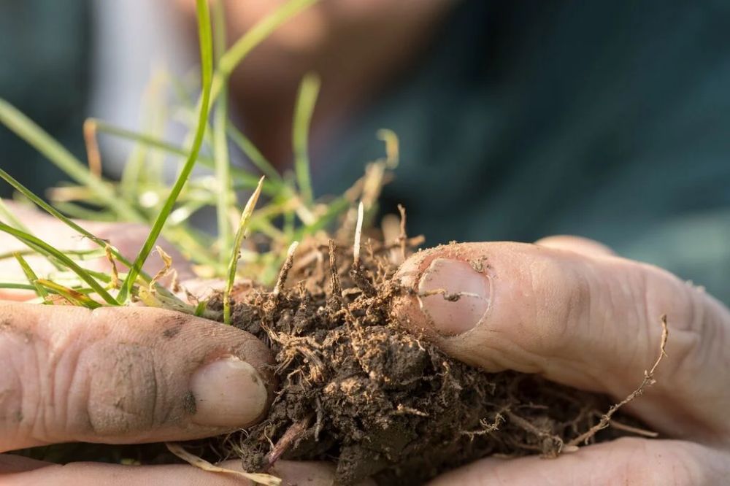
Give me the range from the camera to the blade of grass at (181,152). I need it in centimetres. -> 19.0
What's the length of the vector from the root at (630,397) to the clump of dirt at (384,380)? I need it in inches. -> 2.0
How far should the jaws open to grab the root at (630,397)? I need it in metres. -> 0.001
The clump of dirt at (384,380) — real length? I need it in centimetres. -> 8.3
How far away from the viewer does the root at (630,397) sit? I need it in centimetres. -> 14.9
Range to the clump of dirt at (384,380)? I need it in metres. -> 0.138
